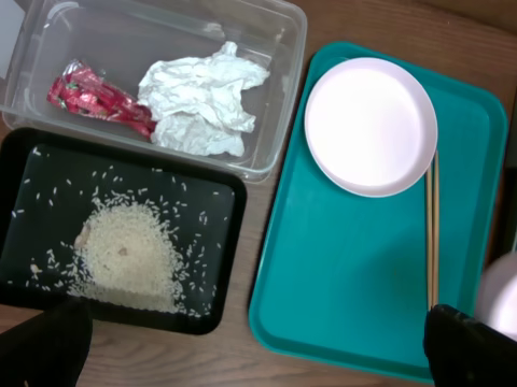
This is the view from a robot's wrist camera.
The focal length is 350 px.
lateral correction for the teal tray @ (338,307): right
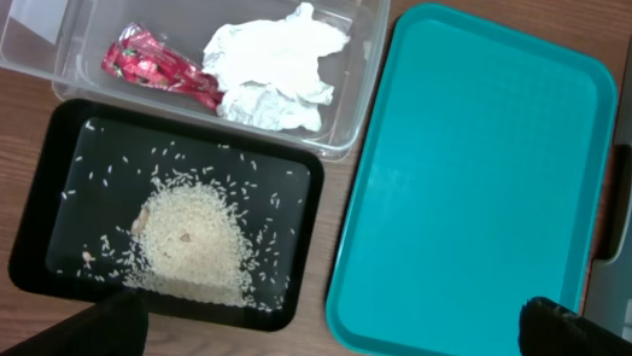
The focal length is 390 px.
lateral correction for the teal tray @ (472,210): right
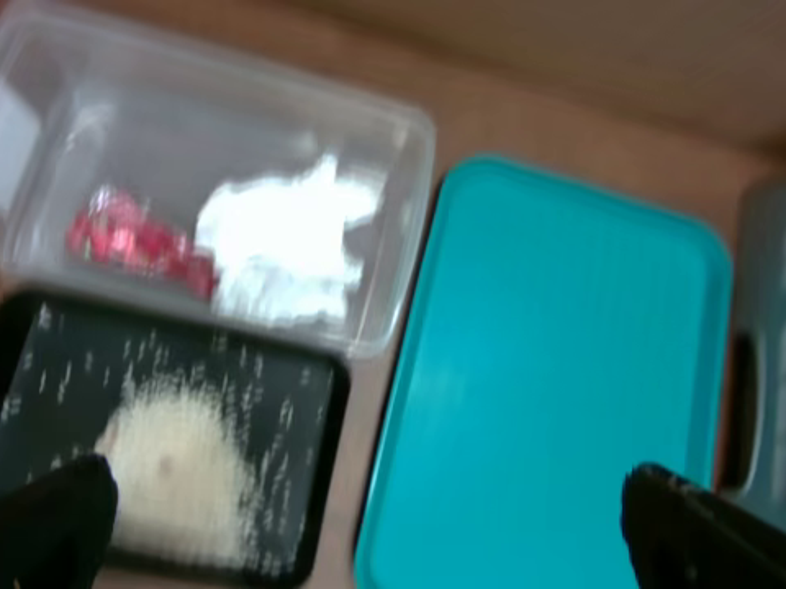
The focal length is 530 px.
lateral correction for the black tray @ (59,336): left
